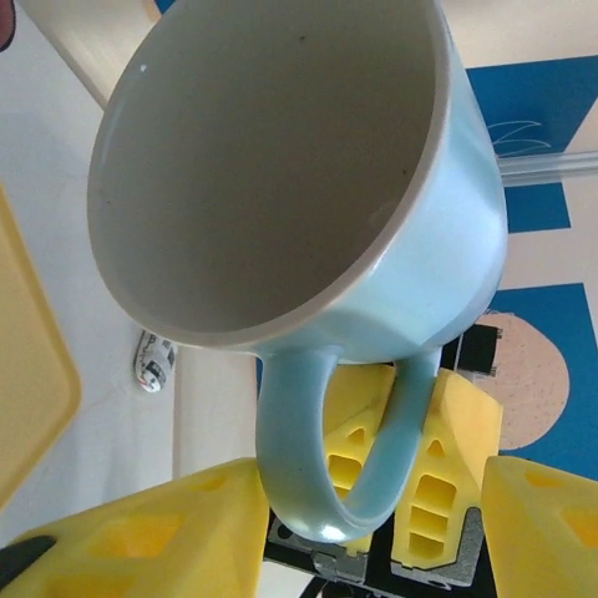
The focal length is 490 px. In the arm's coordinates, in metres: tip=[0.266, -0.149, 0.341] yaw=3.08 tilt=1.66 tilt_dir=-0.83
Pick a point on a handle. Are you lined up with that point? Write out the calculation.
Handle: at (289, 442)
Where the gripper would land if lowered straight down: (347, 484)
Gap right in the picture ≈ -0.008 m
Gap up in the picture ≈ -0.015 m (as if seen from straight overhead; perspective puts the point's pixel above the landing spot)
Picture right, in the arm's axes = (cos(yaw), sin(yaw)) = (cos(3.08), sin(3.08)) = (-0.998, 0.062)
Picture up, in the arm's axes = (-sin(yaw), cos(yaw)) = (-0.062, -0.998)
Move = gap right * picture right + gap up * picture up = -0.008 * (-0.998, 0.062) + (-0.015) * (-0.062, -0.998) = (0.009, 0.014) m
Goal = tip + move = (0.266, -0.149) + (0.009, 0.014) = (0.275, -0.135) m
Distance to move = sqrt(0.009^2 + 0.014^2) = 0.017 m
Lined up (within 0.02 m)? 0.017 < 0.02, so yes
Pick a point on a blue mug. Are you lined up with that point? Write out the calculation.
Blue mug: at (214, 211)
Where the gripper would land if lowered straight down: (347, 484)
Gap right in the picture ≈ -0.069 m
Gap up in the picture ≈ 0.007 m
Picture right, in the arm's axes = (cos(yaw), sin(yaw)) = (cos(3.08), sin(3.08)) = (-0.998, 0.062)
Picture up, in the arm's axes = (-sin(yaw), cos(yaw)) = (-0.062, -0.998)
Move = gap right * picture right + gap up * picture up = -0.069 * (-0.998, 0.062) + 0.007 * (-0.062, -0.998) = (0.068, -0.011) m
Goal = tip + move = (0.266, -0.149) + (0.068, -0.011) = (0.334, -0.160) m
Distance to move = sqrt(0.068^2 + (-0.011)^2) = 0.069 m
Lined up (within 0.02 m)? 0.069 >= 0.02, so no
